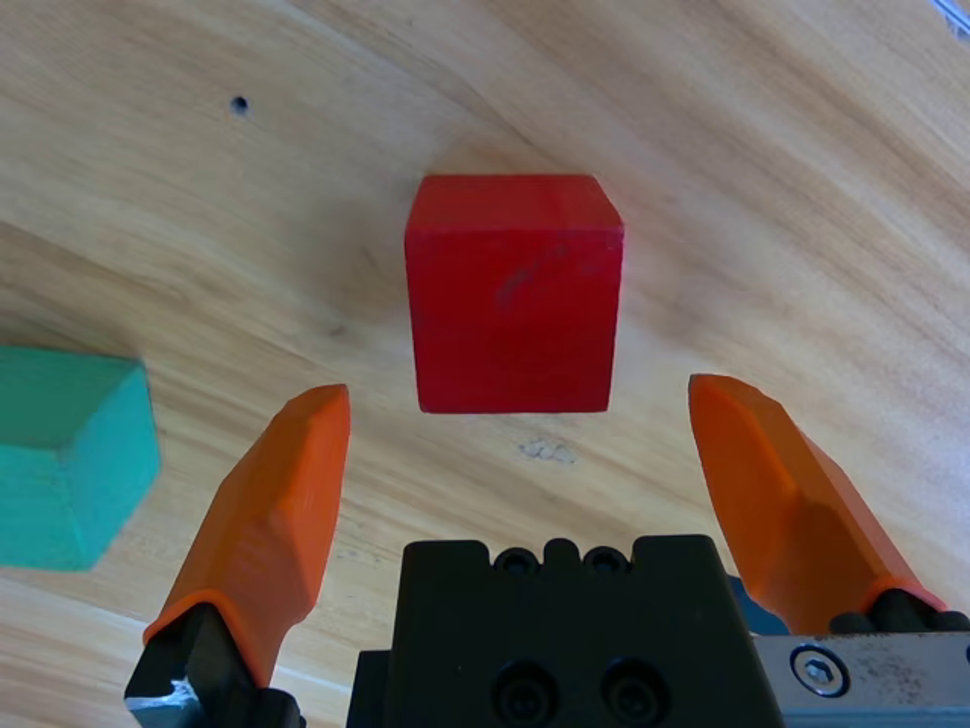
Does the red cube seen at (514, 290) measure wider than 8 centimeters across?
No.
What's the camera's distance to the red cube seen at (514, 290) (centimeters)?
About 11.1 centimeters.
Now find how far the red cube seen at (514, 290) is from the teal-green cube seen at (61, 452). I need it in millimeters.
About 109 millimeters.
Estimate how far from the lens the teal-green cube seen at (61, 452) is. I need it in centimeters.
About 13.4 centimeters.
